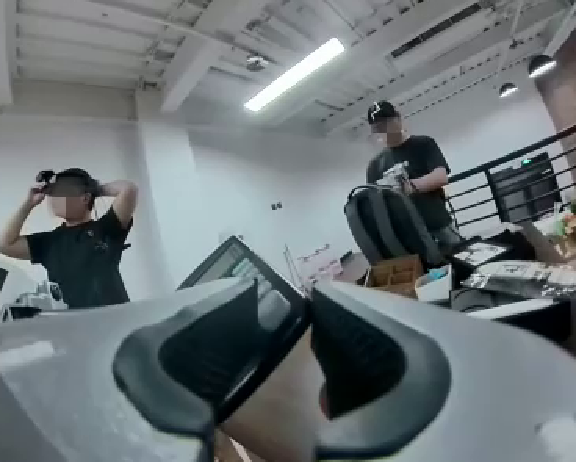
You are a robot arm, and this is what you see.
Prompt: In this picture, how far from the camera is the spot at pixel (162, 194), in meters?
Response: That's 2.132 m.

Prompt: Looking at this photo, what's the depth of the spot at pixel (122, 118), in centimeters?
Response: 198.2 cm or so.

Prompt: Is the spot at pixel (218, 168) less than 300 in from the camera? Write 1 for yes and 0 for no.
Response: 1

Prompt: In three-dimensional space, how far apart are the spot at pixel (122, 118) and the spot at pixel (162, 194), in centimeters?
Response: ~96.7 cm

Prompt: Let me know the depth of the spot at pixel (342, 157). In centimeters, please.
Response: Somewhere near 511.5 cm.

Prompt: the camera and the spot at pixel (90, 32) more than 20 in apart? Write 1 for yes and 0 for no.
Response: 1

